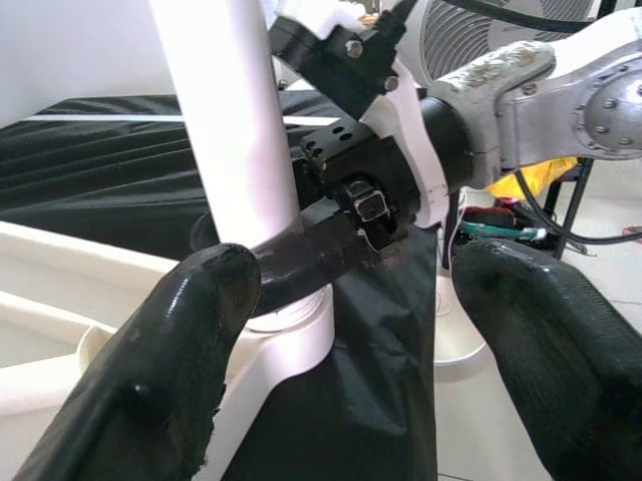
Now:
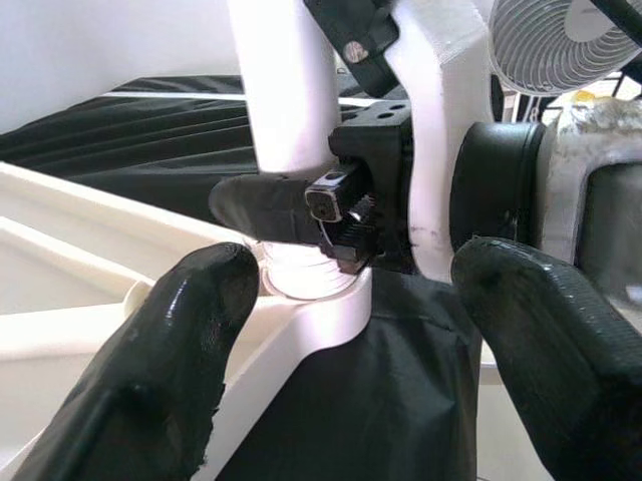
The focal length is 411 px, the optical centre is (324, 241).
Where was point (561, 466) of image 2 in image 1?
on the gripper
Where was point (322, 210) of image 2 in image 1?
moved
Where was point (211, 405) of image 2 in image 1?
on the gripper
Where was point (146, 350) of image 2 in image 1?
on the gripper
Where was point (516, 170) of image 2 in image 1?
moved
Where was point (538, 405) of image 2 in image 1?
on the gripper
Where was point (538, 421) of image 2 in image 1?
on the gripper
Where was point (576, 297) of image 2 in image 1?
on the gripper
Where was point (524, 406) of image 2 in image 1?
on the gripper
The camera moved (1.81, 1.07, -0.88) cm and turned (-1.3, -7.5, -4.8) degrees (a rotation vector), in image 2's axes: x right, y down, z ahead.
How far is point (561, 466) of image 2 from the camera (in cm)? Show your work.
In image 1: it moves with the camera, so can't triangulate
Depth ≈ 6.7 cm
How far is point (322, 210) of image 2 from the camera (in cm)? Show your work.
In image 1: it moved, so can't triangulate
Depth ≈ 12.2 cm
